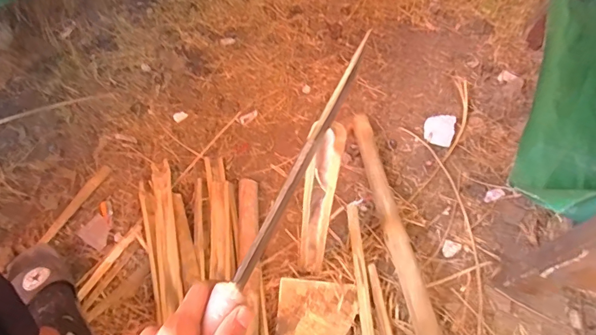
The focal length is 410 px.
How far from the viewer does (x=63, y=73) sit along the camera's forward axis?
0.939m

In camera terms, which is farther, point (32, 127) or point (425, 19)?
point (425, 19)

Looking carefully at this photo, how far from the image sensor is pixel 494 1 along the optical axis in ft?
3.696

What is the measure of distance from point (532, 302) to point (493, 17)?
2.495ft

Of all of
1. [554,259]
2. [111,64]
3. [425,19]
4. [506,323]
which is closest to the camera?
[554,259]

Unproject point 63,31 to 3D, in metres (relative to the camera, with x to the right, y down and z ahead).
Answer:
(-0.608, -0.353, 1.043)

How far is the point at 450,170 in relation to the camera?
879 mm

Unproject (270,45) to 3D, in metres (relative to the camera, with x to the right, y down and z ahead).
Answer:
(-0.072, -0.318, 1.059)

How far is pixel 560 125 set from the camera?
700 millimetres

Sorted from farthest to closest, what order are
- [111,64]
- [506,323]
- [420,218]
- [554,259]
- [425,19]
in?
[425,19], [111,64], [420,218], [506,323], [554,259]

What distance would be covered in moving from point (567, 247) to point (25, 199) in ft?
3.142

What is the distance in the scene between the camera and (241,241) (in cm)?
75.4

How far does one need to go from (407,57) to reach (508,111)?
280 mm

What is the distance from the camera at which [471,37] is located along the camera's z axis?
1.097 metres

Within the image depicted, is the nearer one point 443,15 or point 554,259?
point 554,259

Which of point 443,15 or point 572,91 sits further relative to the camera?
point 443,15

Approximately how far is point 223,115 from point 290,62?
0.740 ft

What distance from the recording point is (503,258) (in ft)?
2.560

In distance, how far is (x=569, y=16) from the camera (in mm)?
855

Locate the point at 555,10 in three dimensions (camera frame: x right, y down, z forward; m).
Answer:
(0.545, -0.332, 0.864)

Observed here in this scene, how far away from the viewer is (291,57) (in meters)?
1.043

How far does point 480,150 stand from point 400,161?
6.98 inches

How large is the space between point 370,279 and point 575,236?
31.6 centimetres
